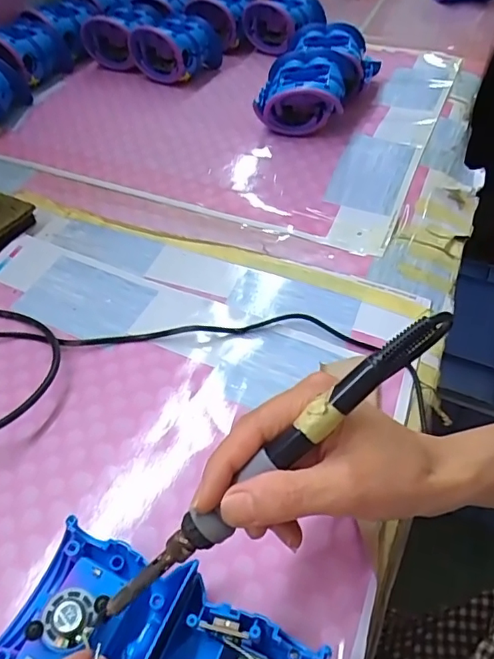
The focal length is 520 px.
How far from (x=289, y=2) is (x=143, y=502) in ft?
2.099

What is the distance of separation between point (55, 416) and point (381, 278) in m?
0.284

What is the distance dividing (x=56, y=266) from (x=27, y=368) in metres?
0.109

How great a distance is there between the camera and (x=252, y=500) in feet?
0.744

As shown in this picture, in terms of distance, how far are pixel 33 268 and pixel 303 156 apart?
29.4 cm

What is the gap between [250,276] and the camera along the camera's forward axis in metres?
0.453

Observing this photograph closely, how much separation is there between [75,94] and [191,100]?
0.494 ft

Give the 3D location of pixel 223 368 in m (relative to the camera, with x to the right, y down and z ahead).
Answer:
(-0.017, 0.029, 0.397)

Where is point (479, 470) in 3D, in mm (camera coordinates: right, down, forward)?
(116, 70, 259)

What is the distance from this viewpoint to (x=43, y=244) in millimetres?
495

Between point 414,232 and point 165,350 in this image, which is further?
point 414,232

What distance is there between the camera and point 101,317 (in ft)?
1.439

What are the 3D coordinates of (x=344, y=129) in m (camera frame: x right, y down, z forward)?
(0.108, -0.221, 0.561)

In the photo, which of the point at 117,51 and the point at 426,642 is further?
the point at 117,51

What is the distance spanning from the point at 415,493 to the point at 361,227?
30.5 centimetres

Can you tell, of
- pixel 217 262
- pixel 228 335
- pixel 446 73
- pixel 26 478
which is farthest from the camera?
pixel 446 73

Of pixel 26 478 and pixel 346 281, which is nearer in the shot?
pixel 26 478

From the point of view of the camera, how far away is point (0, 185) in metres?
0.573

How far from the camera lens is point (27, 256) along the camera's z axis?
0.488 m

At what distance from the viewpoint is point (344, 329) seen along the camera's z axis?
413 mm

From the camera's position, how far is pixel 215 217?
516 mm

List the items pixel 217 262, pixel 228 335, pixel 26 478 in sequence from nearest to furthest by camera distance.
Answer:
pixel 26 478 → pixel 228 335 → pixel 217 262

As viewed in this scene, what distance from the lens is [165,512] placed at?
13.14 inches
